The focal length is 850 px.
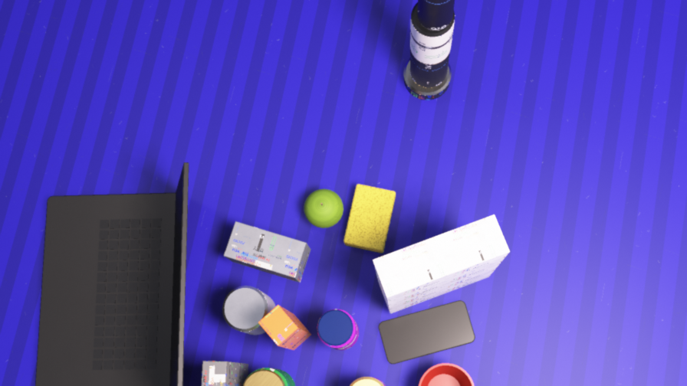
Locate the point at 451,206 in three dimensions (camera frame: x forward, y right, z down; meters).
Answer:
(1.501, 0.191, 0.024)

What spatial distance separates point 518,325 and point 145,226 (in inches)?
26.56

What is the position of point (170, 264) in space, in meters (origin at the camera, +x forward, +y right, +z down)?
(1.501, -0.304, 0.126)

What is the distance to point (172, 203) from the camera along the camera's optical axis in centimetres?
152.5

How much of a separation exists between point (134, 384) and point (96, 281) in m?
0.194

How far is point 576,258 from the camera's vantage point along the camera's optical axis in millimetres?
1466

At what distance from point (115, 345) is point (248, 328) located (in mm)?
268

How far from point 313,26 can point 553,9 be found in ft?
1.458

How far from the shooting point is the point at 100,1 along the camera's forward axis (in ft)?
5.358

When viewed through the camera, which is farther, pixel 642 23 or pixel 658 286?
pixel 642 23

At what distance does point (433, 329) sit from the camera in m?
1.449

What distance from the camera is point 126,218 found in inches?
60.02

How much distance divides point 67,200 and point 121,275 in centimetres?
17.5

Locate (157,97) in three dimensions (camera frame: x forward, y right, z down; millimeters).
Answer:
(1583, -345, -177)

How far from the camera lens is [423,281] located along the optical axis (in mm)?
1180

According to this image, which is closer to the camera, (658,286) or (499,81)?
(658,286)

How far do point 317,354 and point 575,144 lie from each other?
58.3cm

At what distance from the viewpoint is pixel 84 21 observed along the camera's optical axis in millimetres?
1626

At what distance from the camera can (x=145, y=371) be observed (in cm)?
146.4

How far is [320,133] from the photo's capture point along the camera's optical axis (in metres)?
1.546
